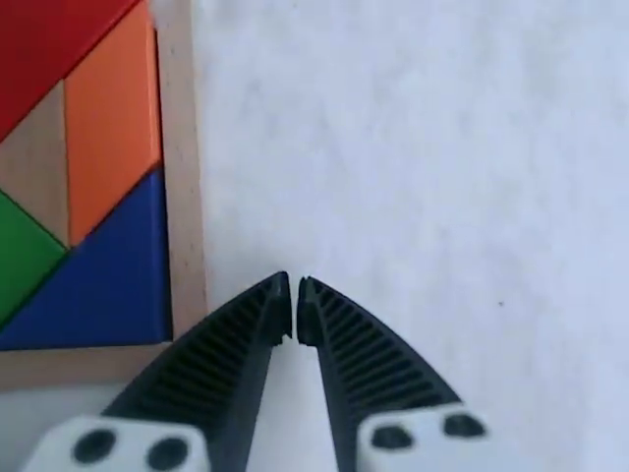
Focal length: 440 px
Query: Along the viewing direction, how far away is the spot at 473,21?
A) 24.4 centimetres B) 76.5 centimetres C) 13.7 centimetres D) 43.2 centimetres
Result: C
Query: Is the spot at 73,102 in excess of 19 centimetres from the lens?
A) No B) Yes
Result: A
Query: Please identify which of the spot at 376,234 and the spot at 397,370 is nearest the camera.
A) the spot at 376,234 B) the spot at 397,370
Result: B
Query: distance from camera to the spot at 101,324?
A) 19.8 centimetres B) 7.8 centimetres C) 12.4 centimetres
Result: C
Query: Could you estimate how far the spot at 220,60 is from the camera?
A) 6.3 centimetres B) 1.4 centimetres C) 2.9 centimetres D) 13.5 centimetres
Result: D
